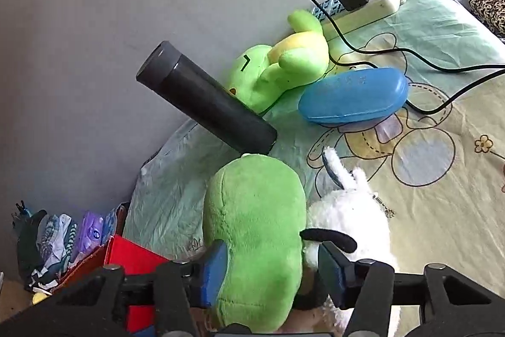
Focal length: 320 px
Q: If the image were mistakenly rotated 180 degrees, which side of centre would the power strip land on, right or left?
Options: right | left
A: left
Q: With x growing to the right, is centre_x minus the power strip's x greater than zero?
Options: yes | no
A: no
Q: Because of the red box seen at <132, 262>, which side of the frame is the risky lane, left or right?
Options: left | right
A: left
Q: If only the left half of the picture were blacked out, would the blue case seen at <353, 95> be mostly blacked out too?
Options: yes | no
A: no
